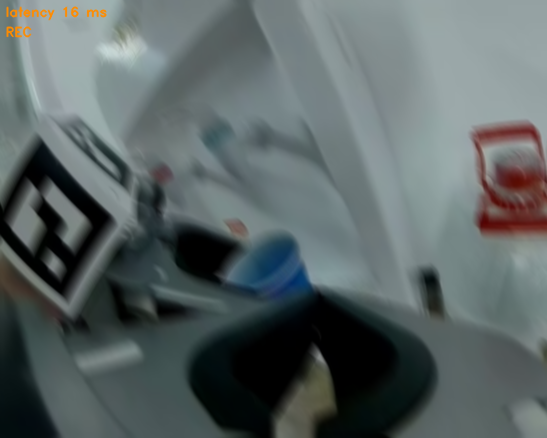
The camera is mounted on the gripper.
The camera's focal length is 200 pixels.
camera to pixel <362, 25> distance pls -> 22.3 cm
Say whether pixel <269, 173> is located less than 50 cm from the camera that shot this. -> Yes
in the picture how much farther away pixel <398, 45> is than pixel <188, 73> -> 7.4 cm
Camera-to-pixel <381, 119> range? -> 30.7 cm
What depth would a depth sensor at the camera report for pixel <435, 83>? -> 22.3 cm
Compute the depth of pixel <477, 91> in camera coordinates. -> 19.1 cm
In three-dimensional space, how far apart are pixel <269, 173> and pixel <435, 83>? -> 33.1 cm
